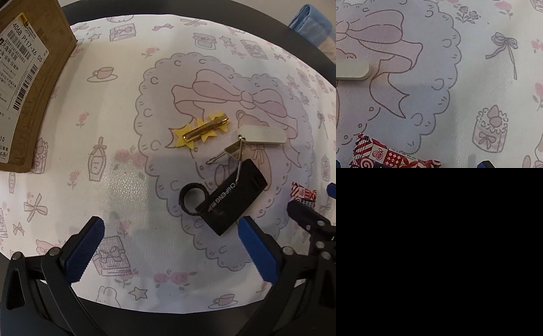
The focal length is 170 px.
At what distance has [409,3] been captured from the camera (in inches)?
5.90

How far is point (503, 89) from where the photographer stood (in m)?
0.137

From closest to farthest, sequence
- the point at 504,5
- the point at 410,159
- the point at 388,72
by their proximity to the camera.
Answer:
the point at 410,159, the point at 388,72, the point at 504,5

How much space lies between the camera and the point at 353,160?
0.329 feet

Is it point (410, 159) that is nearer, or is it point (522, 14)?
point (410, 159)

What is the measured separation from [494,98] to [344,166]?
5.23 inches

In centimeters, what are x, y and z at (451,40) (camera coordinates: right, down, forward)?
(1.1, -3.7, 14.2)

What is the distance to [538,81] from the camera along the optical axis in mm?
145

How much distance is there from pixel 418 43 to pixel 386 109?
6.0 cm

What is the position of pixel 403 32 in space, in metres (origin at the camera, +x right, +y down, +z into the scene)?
(-0.029, -0.046, 0.140)

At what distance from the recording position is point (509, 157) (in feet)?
0.404

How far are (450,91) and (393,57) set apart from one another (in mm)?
52

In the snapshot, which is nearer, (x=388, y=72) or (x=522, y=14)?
(x=388, y=72)

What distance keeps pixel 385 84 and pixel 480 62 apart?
80 millimetres

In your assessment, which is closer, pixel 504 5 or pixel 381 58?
pixel 381 58

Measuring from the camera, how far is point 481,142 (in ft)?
0.405

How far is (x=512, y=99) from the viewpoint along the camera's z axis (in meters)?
0.136

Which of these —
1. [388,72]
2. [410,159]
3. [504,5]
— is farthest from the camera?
[504,5]

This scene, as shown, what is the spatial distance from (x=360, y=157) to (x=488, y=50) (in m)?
0.135

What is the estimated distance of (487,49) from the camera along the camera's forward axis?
145 millimetres

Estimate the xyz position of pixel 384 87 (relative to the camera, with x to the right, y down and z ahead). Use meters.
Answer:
(-0.042, 0.002, 0.125)

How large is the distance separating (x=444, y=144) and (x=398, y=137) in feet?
0.113

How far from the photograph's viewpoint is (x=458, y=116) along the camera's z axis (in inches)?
4.97
